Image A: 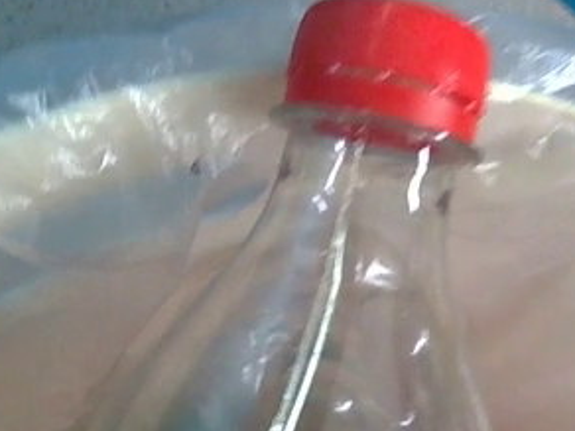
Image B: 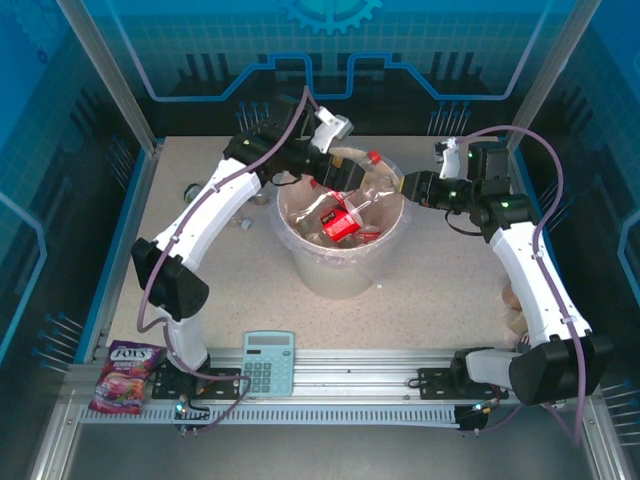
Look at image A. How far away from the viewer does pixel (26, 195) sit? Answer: Approximately 11.6 cm
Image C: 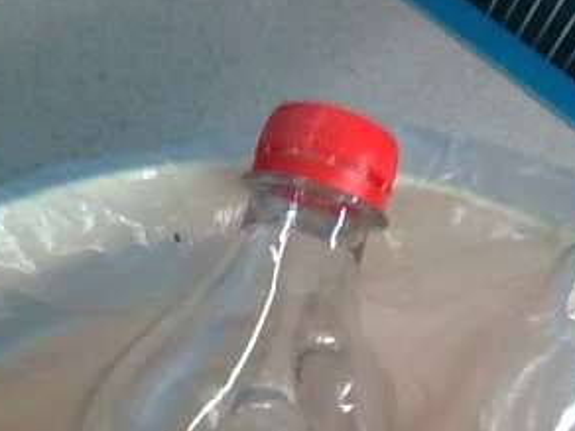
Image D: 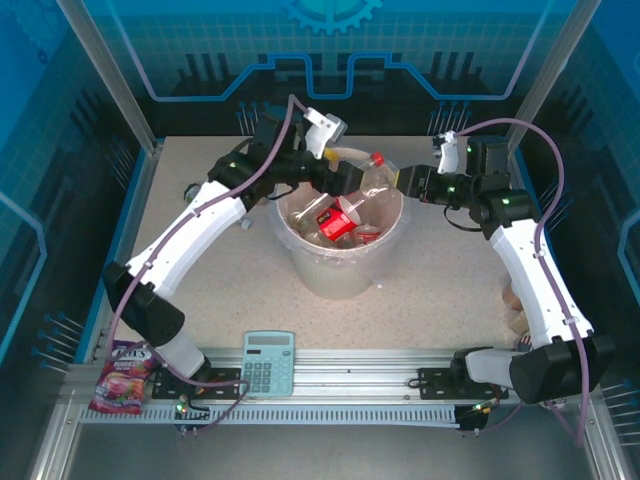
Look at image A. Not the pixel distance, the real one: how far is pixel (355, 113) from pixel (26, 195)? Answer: Approximately 4.9 cm
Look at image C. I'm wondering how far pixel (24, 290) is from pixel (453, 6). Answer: Approximately 63.2 cm
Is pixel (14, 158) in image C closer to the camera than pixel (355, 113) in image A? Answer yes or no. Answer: No
